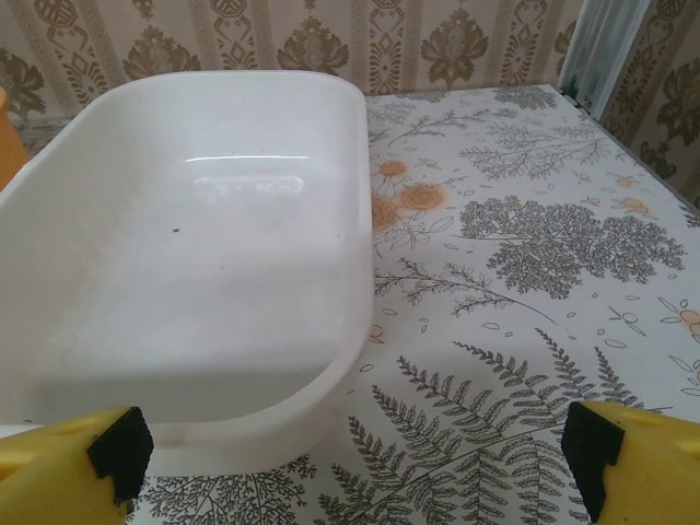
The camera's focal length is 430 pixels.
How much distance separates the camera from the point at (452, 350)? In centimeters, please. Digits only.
20.6
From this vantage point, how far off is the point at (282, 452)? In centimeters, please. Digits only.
14.7
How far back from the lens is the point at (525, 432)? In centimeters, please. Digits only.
17.8
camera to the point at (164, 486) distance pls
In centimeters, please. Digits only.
16.4
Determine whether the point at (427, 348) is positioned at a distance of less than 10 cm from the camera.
no
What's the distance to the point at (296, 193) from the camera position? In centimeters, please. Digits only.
29.1
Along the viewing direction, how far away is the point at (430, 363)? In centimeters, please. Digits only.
20.2
